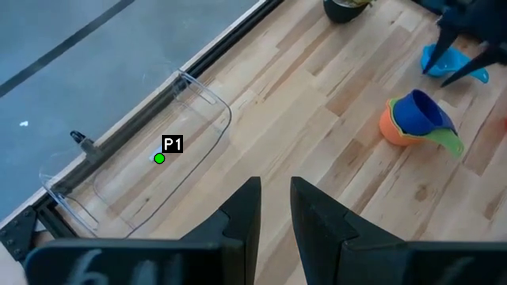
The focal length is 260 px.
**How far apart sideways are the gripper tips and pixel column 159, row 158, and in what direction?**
Left: 189 mm.

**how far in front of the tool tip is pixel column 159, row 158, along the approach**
337 mm.

